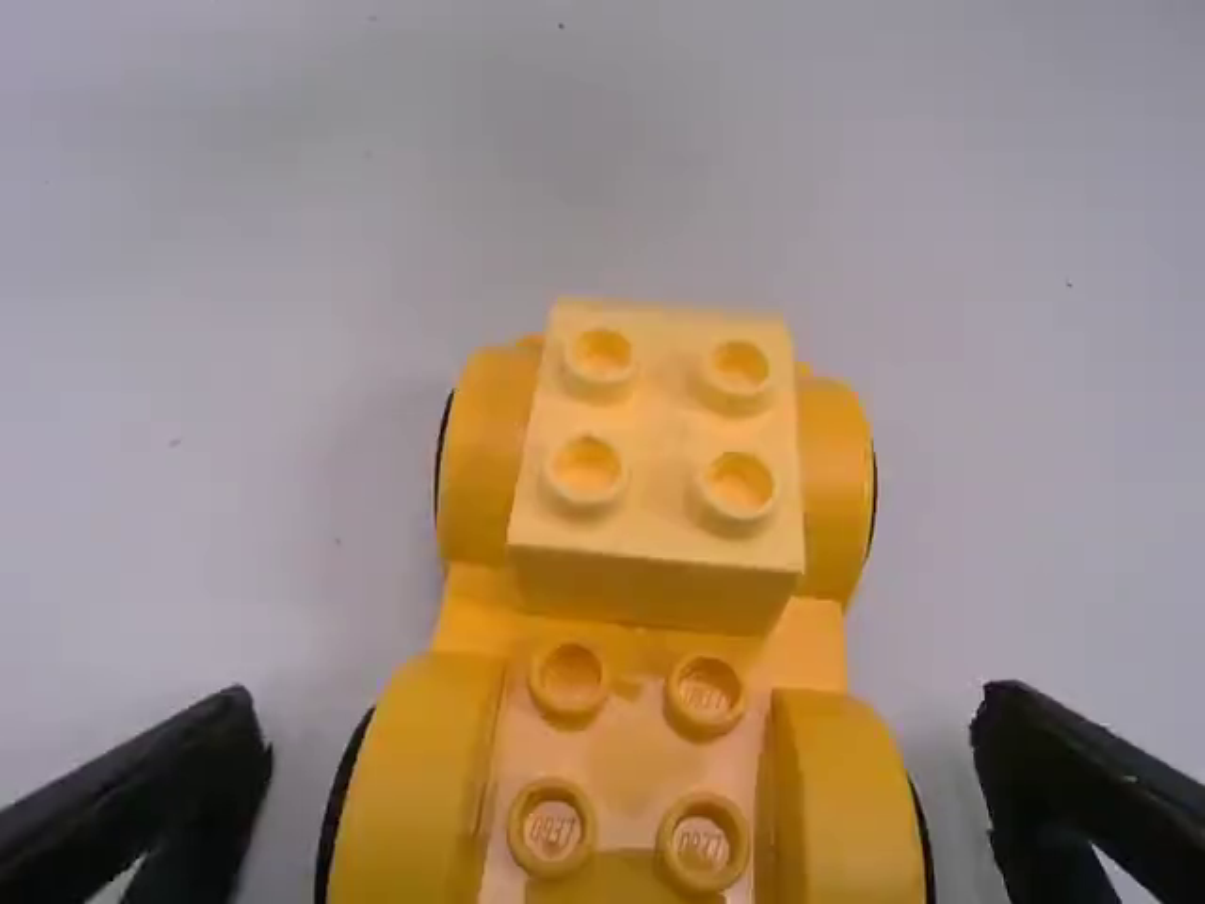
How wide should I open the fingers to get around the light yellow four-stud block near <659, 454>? 3.3 centimeters
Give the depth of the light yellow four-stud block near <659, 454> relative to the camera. 8.7 centimeters
